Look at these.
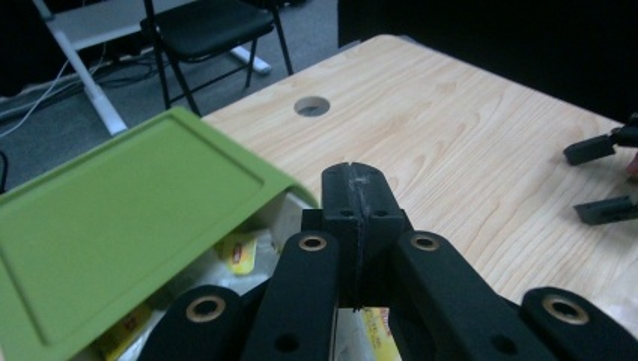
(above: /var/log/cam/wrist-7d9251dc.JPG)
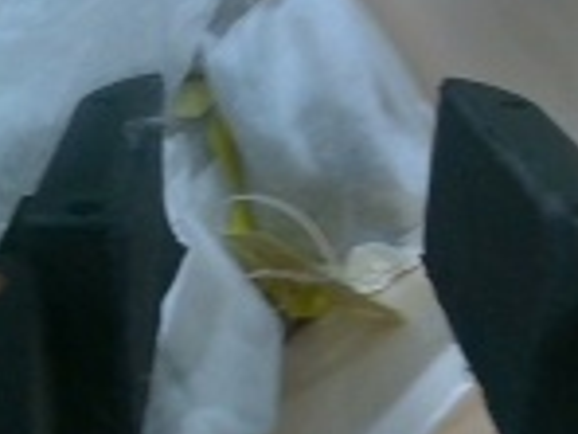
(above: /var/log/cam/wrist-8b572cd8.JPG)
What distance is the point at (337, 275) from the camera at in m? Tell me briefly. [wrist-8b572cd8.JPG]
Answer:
Estimated at 0.157 m.
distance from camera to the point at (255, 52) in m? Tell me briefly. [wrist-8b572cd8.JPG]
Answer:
0.144 m from the camera.
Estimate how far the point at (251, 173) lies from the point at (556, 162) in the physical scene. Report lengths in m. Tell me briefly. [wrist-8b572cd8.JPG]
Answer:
~0.072 m
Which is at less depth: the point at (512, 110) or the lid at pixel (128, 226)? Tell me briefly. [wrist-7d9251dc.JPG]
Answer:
Going with the lid at pixel (128, 226).
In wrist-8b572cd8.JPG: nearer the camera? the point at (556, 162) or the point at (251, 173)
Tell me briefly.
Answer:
It's the point at (556, 162).
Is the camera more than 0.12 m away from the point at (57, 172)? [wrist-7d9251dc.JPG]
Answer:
Yes.
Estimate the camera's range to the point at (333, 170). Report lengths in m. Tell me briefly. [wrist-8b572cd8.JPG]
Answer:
I'd say 0.147 m.
